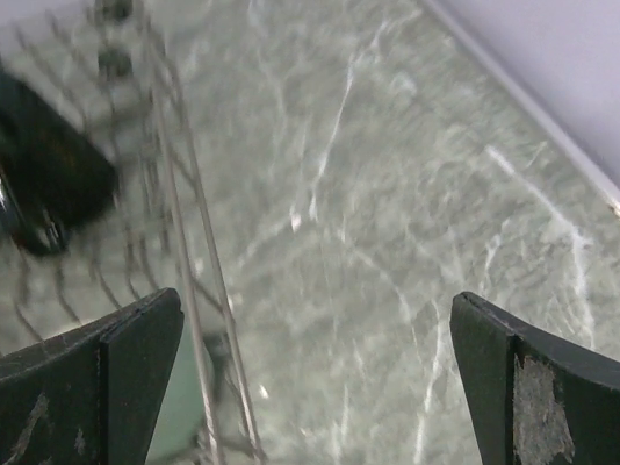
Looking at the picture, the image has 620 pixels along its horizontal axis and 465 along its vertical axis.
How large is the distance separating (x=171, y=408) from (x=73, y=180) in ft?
0.620

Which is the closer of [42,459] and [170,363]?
[42,459]

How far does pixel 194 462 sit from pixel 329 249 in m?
0.158

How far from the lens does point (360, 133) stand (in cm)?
37.3

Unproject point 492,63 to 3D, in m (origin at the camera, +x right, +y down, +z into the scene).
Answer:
(0.158, -0.146, 0.388)

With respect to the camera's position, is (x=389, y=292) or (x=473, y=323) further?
(x=389, y=292)

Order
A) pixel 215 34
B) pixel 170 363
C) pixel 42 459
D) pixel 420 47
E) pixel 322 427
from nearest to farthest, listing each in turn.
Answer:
pixel 42 459
pixel 170 363
pixel 322 427
pixel 420 47
pixel 215 34

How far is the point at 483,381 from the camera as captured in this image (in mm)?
115

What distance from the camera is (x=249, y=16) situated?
0.485 m

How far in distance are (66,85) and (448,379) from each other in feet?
1.510

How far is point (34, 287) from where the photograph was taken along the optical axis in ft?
1.173

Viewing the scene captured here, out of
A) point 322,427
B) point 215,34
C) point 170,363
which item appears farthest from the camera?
point 215,34

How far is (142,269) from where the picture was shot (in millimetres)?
347

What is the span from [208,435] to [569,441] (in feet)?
0.793

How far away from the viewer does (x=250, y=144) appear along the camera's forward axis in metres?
0.391

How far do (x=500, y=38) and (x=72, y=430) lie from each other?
1.440 ft

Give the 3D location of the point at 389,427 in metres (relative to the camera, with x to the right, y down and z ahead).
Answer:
(0.046, 0.112, 0.256)

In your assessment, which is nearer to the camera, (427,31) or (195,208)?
(195,208)

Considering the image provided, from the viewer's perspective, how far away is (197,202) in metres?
0.369

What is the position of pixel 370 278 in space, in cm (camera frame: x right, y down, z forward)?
(4.1, 3.1, 30.6)

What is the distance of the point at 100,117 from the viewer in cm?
44.4

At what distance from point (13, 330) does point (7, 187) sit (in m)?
0.112

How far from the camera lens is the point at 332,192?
34.9 centimetres
